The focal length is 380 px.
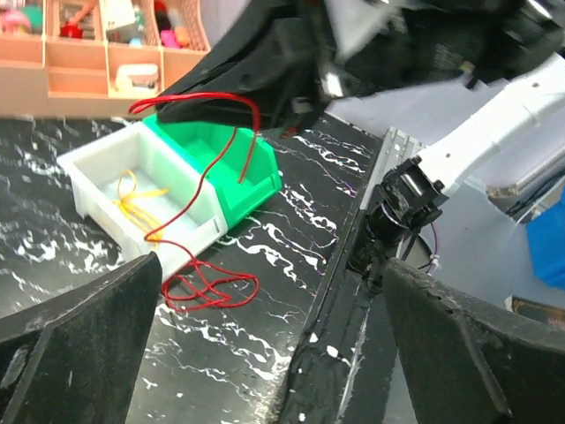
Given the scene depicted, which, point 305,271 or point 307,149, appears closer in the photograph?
point 305,271

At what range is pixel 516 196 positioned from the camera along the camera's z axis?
781mm

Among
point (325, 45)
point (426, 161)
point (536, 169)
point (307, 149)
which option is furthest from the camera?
point (536, 169)

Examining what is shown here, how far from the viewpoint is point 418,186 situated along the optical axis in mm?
516

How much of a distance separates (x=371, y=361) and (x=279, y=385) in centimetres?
13.1

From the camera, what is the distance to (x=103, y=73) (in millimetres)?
564

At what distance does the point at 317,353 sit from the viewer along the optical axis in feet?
1.580

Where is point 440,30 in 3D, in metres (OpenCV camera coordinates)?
(0.091, -0.104, 0.221)

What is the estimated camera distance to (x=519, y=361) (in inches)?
2.63

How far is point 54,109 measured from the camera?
1.805 ft

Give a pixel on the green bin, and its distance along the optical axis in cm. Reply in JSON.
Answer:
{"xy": [259, 187], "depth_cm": 54.9}

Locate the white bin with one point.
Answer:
[88, 181]

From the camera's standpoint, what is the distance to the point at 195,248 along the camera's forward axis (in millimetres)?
471

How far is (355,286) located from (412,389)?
0.450 m

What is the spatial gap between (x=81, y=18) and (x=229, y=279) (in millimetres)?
561

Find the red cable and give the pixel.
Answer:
(207, 284)

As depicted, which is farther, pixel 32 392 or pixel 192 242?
pixel 192 242

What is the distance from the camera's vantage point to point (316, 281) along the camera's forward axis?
543 millimetres

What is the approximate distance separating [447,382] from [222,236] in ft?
1.397

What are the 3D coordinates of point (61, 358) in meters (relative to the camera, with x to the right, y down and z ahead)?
(-0.047, 0.031, 0.079)

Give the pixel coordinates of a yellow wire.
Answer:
(124, 203)
